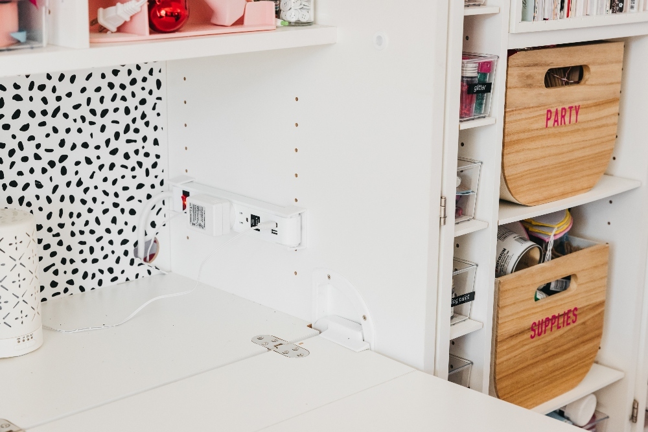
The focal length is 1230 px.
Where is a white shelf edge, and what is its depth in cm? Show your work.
Pixel: (566, 203)
Opposite edges: (497, 217), (639, 181)
Size in the image = √((639 − 497)² + (217 − 181)²) = 146 px
Physical size ≈ 22.2 cm
Distance = focal length × physical size ÷ size in the image = 1230 × 22.2 ÷ 146 = 187.0 cm
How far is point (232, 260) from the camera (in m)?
1.96
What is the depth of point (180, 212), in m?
2.01
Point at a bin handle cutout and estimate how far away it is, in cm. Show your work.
Pixel: (566, 76)
Opposite edges: (544, 80), (589, 72)
Size in the image = √((589 − 544)² + (80 − 72)²) = 46 px
Physical size ≈ 7.1 cm
Distance = focal length × physical size ÷ size in the image = 1230 × 7.1 ÷ 46 = 189.8 cm
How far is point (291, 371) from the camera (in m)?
1.70
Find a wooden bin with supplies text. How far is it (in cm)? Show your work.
Pixel: (548, 326)
Opposite edges: (512, 403), (590, 242)
Size in the image = √((590 − 512)² + (403 − 242)²) = 179 px
Physical size ≈ 27.8 cm
Distance = focal length × physical size ÷ size in the image = 1230 × 27.8 ÷ 179 = 191.0 cm
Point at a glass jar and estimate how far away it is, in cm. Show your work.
Pixel: (464, 90)
Opposite edges: (466, 118), (470, 63)
Size in the image = √((470 − 466)² + (118 − 63)²) = 55 px
Physical size ≈ 7.6 cm
Distance = focal length × physical size ÷ size in the image = 1230 × 7.6 ÷ 55 = 170.0 cm
